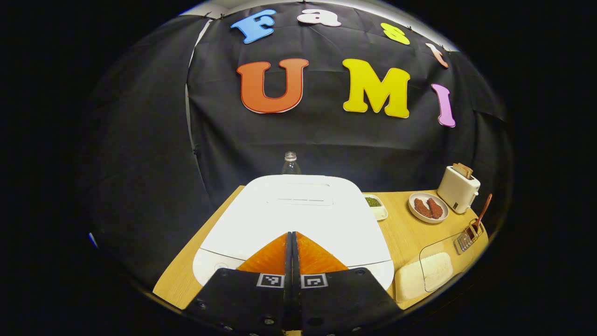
- Is point (202, 94) at less than 20 cm from the camera? Reply YES or NO.
- NO.
- Between point (393, 186) and point (191, 149), how far is it? Give it in cm.
- 111 cm.
- Does point (219, 105) or point (393, 186) sit farther from the camera?
- Point (393, 186).
- Which is the closer of the two, point (283, 224) or point (420, 140)?
- Point (283, 224).
- I'm wondering how far point (219, 105) is from point (420, 140). Give it in cm.
- 104 cm.
- What distance separates point (191, 149) from the camera? Give it in cm.
- 61 cm.
- Depth reading at point (364, 113)? Give it in cm.
- 57 cm.
- what is distance between point (364, 113) and point (283, 224)
Give it in cm.
- 61 cm.
